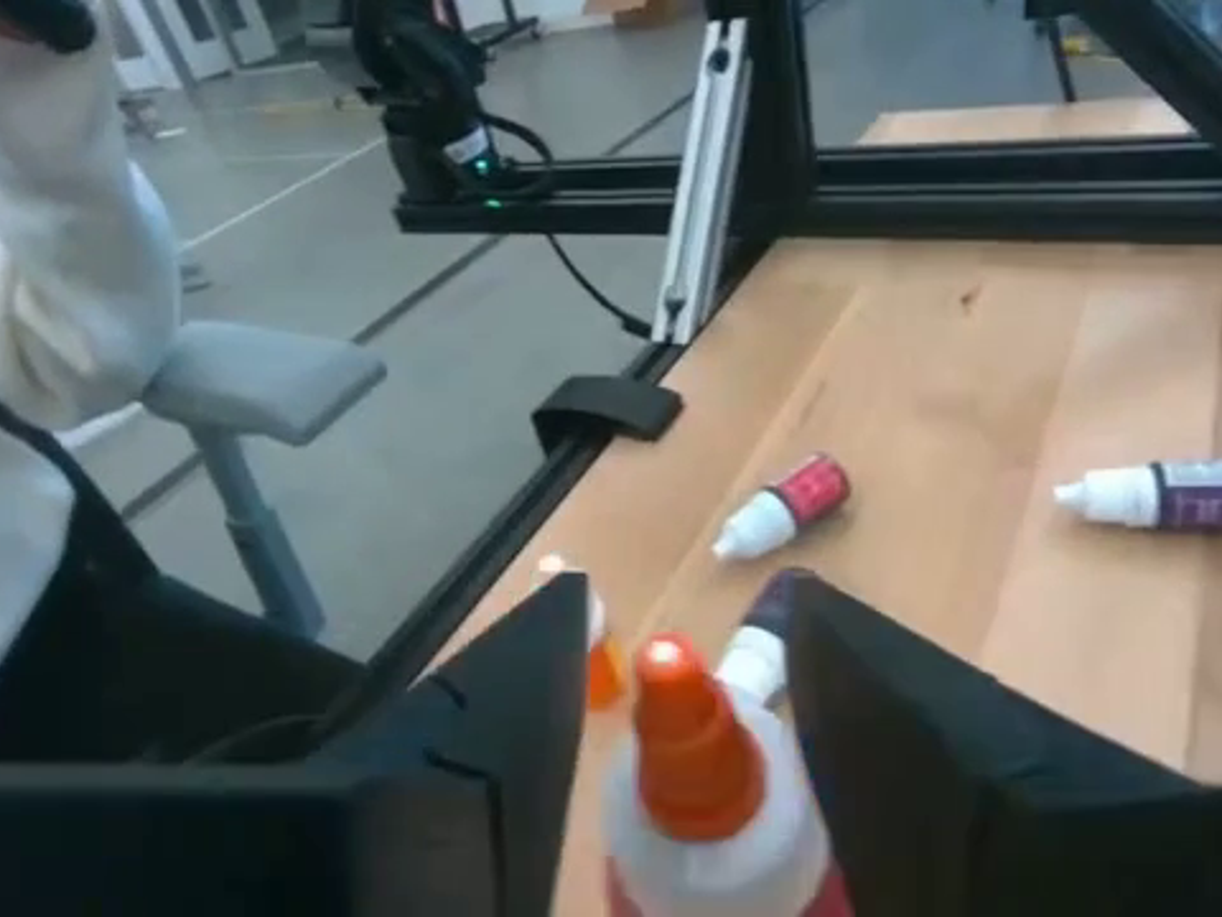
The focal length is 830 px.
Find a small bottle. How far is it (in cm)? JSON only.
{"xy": [1167, 495], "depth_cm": 22.3}
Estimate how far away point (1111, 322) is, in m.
0.314
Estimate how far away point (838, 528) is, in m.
0.262
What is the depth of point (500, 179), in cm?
54.6
